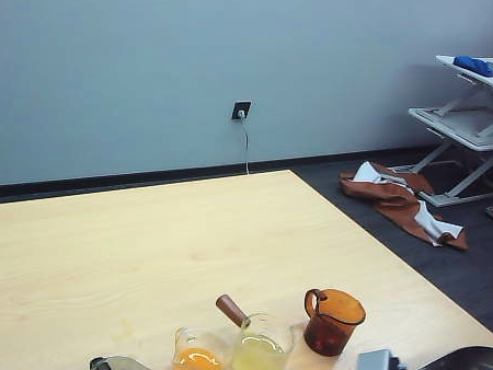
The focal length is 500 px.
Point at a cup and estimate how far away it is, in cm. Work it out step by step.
Position in the image: (335, 312)
Opposite edges: (333, 355), (335, 289)
Span in the image = √((335 - 333)² + (355 - 289)²) = 66 px
Actual span ≈ 7.9 cm
Distance = focal length · actual span / span in the image = 500 · 7.9 / 66 = 59.8 cm
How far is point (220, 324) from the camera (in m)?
0.620
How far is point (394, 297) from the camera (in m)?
0.732
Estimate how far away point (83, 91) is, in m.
1.952
